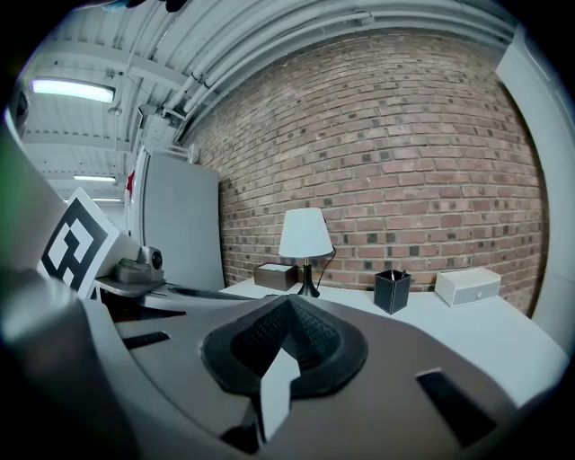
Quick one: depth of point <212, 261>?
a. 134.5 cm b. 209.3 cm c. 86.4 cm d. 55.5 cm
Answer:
c
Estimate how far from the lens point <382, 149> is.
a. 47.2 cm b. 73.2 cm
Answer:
a
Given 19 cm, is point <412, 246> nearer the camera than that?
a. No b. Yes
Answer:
a
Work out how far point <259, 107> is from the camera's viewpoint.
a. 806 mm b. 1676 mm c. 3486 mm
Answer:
a
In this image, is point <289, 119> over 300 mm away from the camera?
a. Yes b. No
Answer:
a
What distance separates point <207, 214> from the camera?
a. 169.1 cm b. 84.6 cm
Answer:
b
